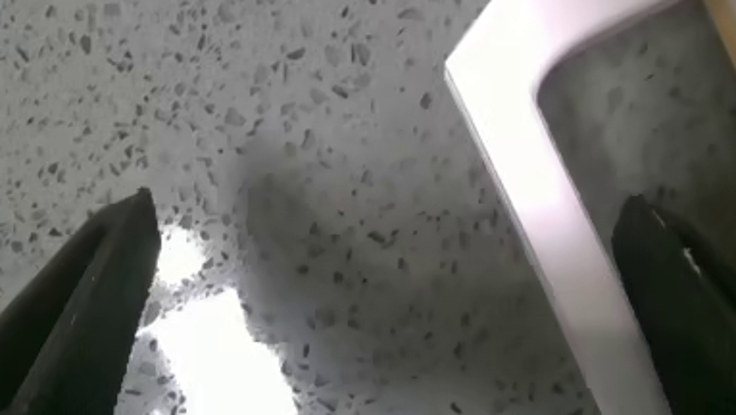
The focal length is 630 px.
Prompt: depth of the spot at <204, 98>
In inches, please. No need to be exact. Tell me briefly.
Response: The distance from the camera to the spot at <204, 98> is 6 in.

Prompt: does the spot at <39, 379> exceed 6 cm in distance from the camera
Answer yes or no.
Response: yes

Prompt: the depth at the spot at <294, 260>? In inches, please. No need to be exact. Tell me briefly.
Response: The distance between the lens and the spot at <294, 260> is 6 in.

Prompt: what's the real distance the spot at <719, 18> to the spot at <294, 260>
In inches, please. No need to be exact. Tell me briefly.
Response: The distance separating the spot at <719, 18> and the spot at <294, 260> is roughly 4 in.

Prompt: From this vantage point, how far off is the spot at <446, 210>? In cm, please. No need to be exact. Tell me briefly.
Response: The camera sees the spot at <446, 210> at a depth of 15 cm.

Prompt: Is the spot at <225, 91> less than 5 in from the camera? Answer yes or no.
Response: no

